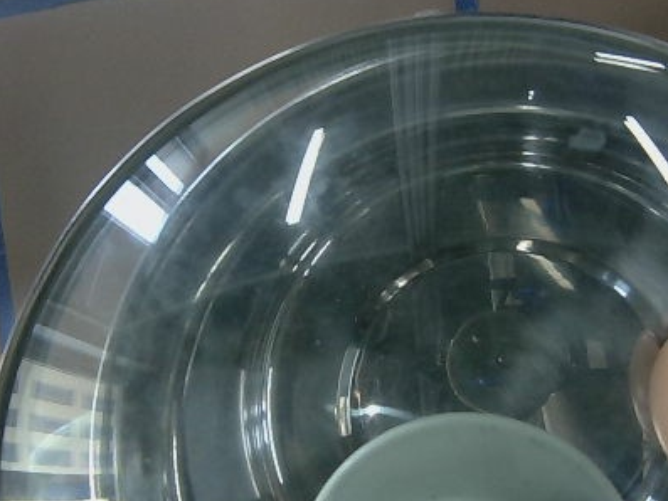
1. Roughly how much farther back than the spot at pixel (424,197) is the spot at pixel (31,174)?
4.9 in.
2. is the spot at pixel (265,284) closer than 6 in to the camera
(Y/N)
N.
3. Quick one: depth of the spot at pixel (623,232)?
10.3 in.
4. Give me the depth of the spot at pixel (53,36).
15.2 in.
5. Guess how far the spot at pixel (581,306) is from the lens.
11.3 in.
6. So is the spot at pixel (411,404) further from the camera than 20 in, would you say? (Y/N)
N.
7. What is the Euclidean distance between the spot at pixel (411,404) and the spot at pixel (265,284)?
3.3 in.
